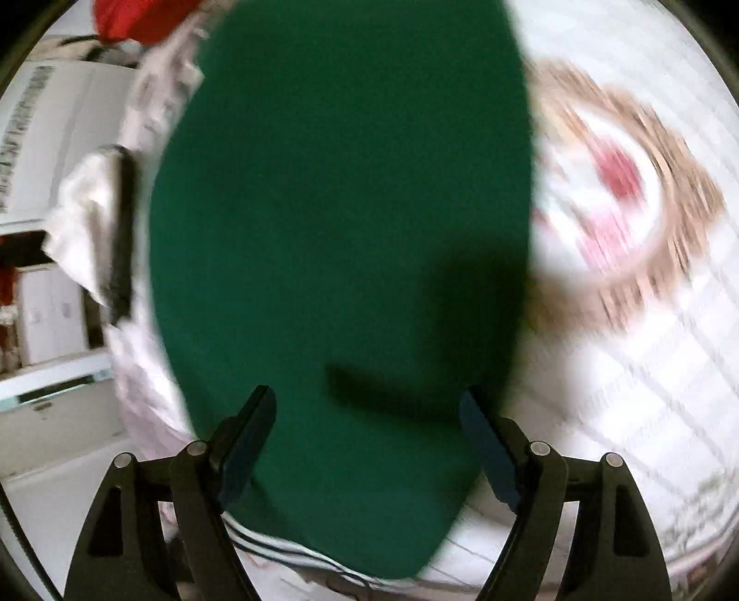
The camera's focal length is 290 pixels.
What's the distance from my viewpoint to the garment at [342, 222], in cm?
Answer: About 15.4 centimetres
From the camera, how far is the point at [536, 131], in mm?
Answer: About 110 millimetres
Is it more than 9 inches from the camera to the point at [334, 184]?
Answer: No
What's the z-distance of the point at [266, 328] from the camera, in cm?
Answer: About 18.6 centimetres
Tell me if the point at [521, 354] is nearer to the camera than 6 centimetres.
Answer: No
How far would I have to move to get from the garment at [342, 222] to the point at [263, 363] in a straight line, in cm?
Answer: About 11.2 centimetres
